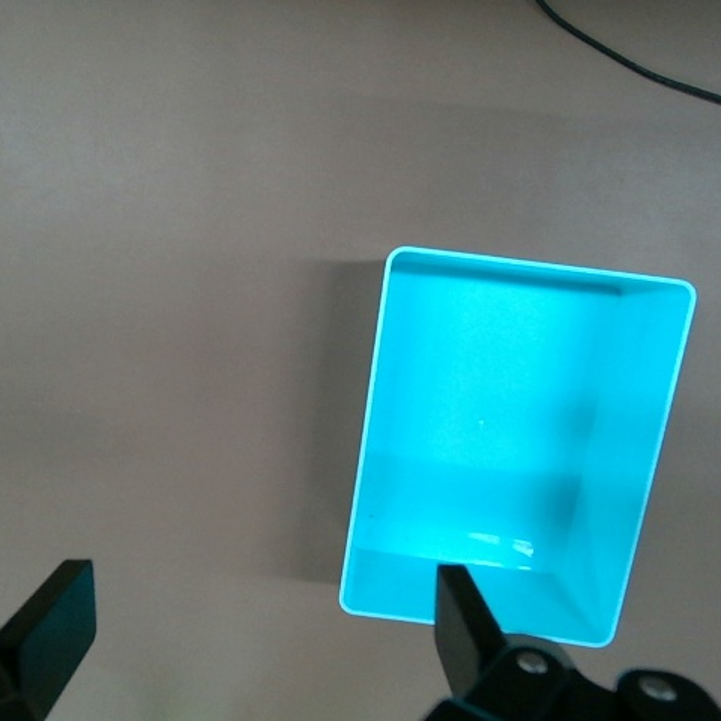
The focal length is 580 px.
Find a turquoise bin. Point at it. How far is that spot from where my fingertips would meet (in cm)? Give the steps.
Where the fingertips would meet: pixel (270, 574), depth: about 16.4 cm
Turquoise bin: pixel (523, 382), depth: about 53.7 cm
Ahead = object depth - fingertip depth = 53.7 - 16.4 = 37.3 cm
Right of the fingertips: about 21.0 cm
Down from the fingertips: about -4.2 cm
Straight-line distance = sqrt(ahead^2 + right^2 + down^2) = sqrt(37.3^2 + 21.0^2 + (-4.2)^2) = 43.0 cm
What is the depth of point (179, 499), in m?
0.580
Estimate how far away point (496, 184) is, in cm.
51.4
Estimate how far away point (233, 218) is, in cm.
53.2
